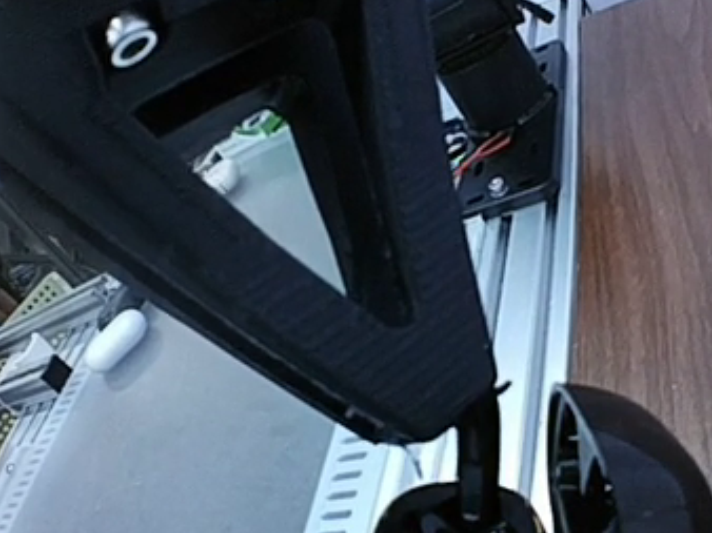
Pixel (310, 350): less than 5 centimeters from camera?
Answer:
No.
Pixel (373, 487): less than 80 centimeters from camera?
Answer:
Yes.
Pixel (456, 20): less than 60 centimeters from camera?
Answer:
Yes.
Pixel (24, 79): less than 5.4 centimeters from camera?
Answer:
No.
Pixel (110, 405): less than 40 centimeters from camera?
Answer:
No.
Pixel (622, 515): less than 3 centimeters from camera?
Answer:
No.
